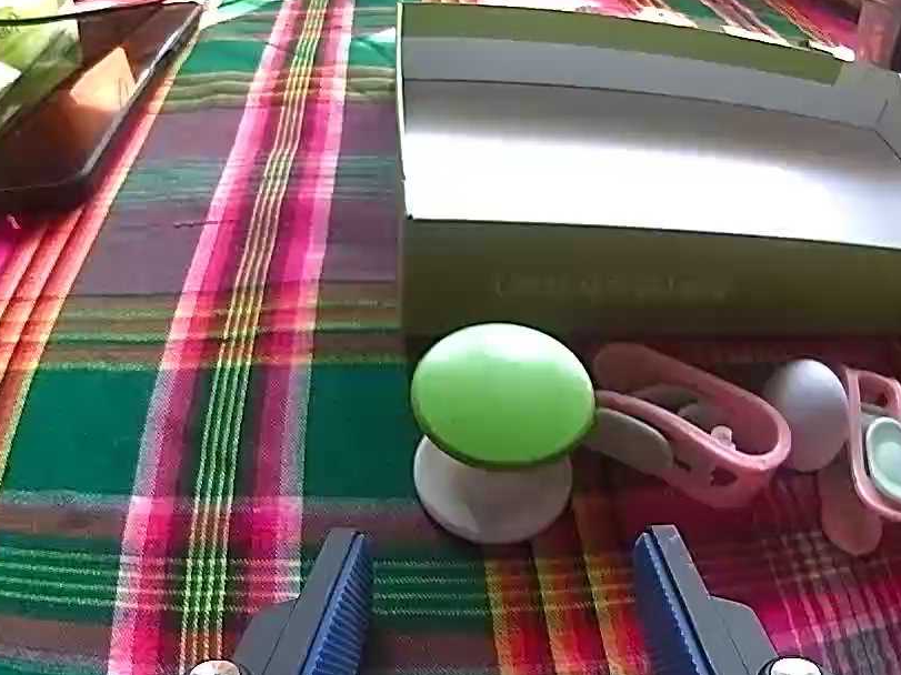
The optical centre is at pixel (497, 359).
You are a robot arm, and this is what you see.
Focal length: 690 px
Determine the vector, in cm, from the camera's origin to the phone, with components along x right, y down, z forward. (-17.0, -8.1, 19.9)
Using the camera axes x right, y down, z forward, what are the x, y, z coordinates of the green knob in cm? (0.0, 0.4, 12.3)
